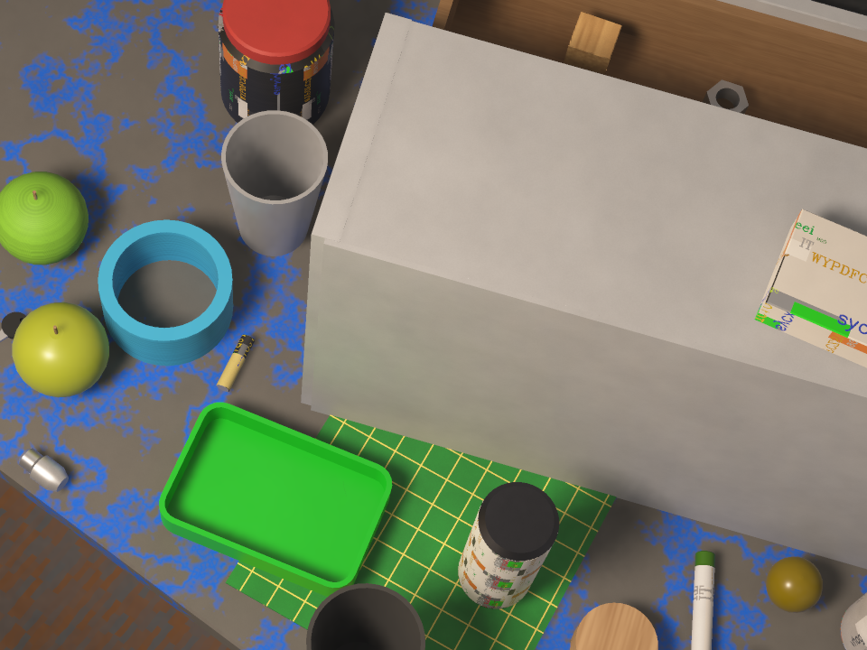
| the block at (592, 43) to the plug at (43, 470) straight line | 1.6 feet. |
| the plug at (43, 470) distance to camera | 4.1 feet. |
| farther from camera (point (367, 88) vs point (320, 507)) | Point (320, 507). |
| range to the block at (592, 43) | 3.9 feet. |
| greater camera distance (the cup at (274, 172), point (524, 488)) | The cup at (274, 172). |
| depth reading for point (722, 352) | 3.4 feet. |
